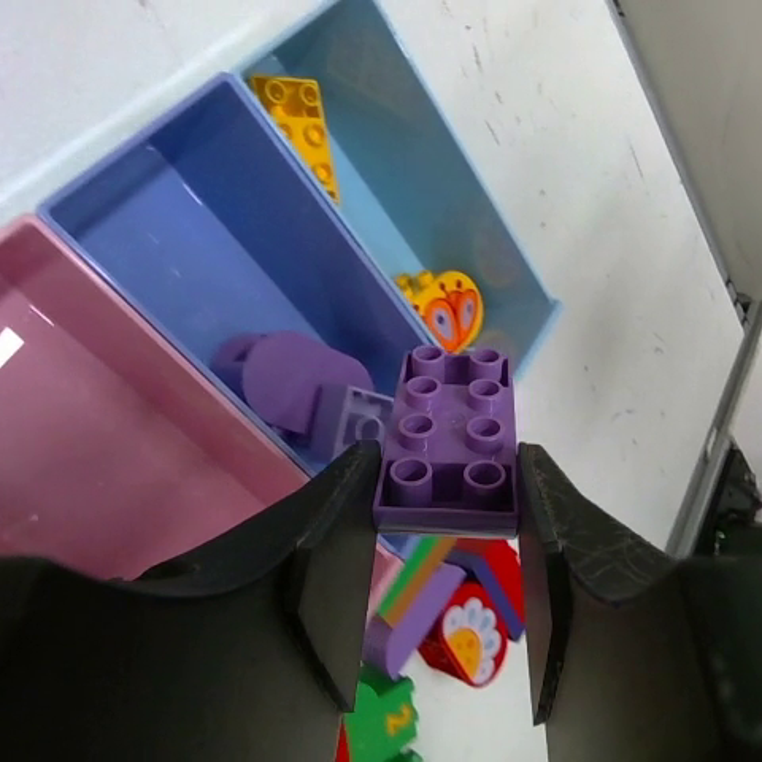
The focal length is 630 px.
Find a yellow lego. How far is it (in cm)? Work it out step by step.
Pixel: (445, 300)
Endpoints: (427, 272), (474, 338)
Span in pixels = √((474 − 427)² + (338 − 272)²) = 81 px
Actual span ≈ 4.2 cm
Distance = focal length × actual span ÷ span in pixels = 630 × 4.2 ÷ 81 = 32.7 cm
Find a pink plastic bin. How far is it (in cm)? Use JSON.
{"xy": [118, 461], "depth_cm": 23.5}
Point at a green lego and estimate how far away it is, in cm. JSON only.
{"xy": [381, 723], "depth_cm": 29.1}
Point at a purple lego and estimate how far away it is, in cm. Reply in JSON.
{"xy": [445, 483], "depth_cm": 14.3}
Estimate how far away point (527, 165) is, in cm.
41.2
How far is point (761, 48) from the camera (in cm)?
53.7
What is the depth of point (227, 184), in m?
0.237
